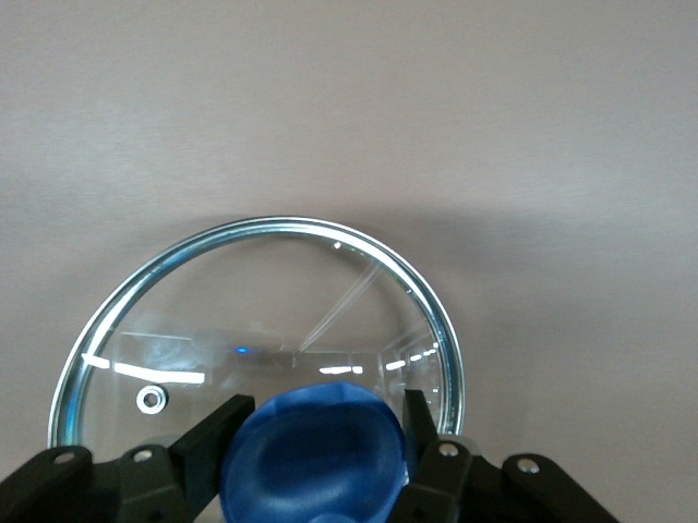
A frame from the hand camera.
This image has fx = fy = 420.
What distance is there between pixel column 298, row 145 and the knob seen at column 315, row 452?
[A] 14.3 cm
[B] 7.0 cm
[A] 14.3 cm
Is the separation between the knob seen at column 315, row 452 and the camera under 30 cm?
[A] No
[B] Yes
[B] Yes
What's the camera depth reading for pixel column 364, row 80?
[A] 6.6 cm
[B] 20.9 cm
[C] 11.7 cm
[B] 20.9 cm
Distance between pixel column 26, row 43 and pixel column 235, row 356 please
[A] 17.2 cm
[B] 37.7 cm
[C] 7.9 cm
[A] 17.2 cm
